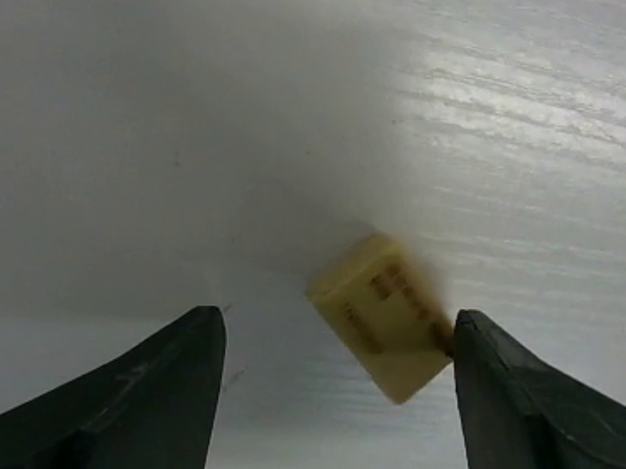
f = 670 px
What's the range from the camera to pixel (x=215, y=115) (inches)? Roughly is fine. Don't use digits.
six inches
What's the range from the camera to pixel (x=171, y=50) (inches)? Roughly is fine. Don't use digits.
five inches
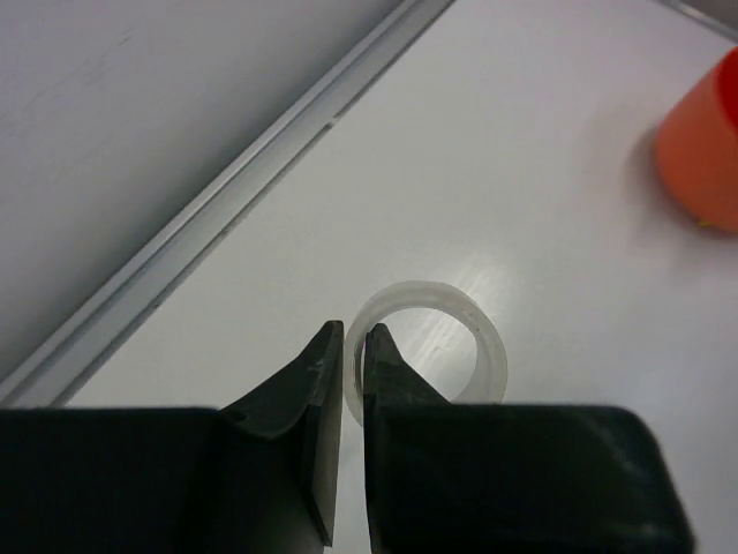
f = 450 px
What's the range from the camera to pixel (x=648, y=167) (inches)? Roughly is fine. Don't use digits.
seventeen inches
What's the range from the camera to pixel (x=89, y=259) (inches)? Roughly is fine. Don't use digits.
fourteen inches
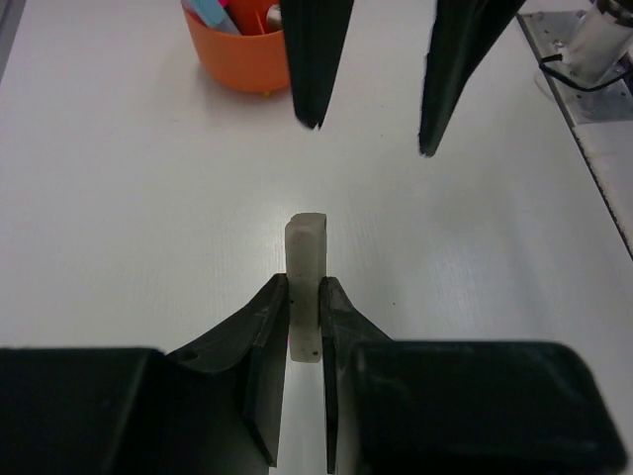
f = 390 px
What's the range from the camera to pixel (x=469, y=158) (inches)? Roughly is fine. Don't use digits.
eighteen inches
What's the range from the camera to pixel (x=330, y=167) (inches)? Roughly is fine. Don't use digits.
seventeen inches
